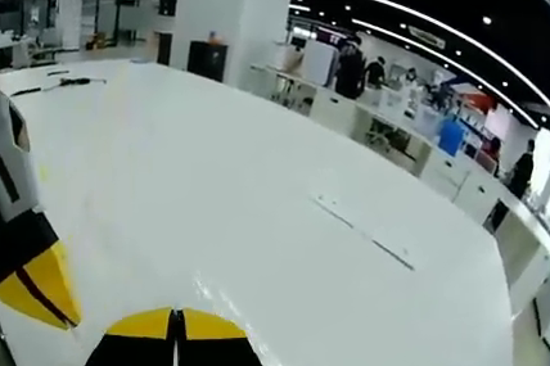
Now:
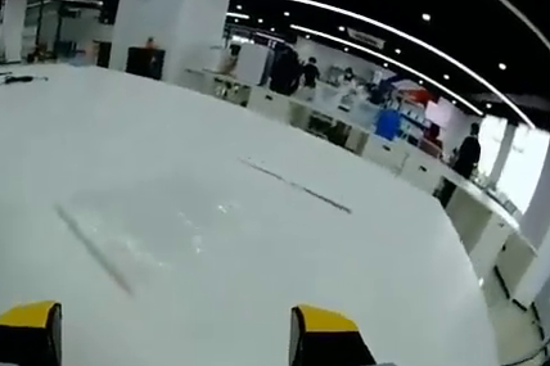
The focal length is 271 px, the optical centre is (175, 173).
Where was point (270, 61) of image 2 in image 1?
[336, 60]
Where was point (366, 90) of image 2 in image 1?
[426, 91]
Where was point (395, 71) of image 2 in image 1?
[455, 73]
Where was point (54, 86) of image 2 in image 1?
[112, 89]
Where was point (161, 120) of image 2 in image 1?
[227, 140]
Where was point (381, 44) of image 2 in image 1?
[441, 44]
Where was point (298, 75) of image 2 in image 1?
[363, 75]
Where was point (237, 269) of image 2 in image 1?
[293, 350]
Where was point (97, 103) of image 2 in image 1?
[158, 115]
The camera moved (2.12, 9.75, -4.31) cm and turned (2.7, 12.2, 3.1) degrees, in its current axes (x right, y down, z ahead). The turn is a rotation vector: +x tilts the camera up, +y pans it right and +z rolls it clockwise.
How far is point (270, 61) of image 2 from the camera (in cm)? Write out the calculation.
In image 1: (336, 60)
Lens distortion: too large to triangulate
Depth ≈ 224.6 cm
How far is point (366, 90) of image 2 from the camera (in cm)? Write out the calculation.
In image 1: (426, 91)
Lens distortion: too large to triangulate
Depth ≈ 432.4 cm
